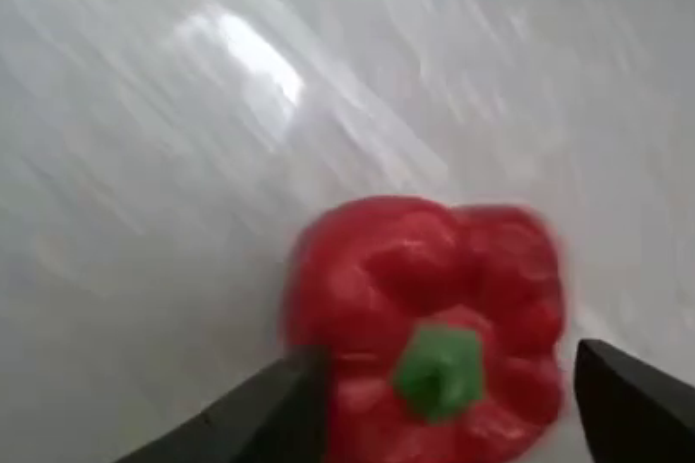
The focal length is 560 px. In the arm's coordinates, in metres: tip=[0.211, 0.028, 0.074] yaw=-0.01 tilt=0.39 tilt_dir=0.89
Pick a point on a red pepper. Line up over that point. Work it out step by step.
Red pepper: at (428, 345)
Where the gripper would land: (448, 366)
Offset right in the image ≈ -0.003 m
Offset up in the image ≈ 0.003 m
Image right, in the arm's axes = (cos(yaw), sin(yaw)) = (cos(-0.01), sin(-0.01)) = (1.000, -0.010)
Image up, in the arm's axes = (-sin(yaw), cos(yaw)) = (0.010, 1.000)
Move = offset right × image right + offset up × image up = -0.003 × (1.000, -0.010) + 0.003 × (0.010, 1.000) = (-0.003, 0.003) m
New position = tip + move = (0.211, 0.028) + (-0.003, 0.003) = (0.208, 0.031) m
Length of the move = √((-0.003)² + 0.003²) = 0.004 m
Lined up already (within 0.02 m)? 0.004 < 0.02, so yes
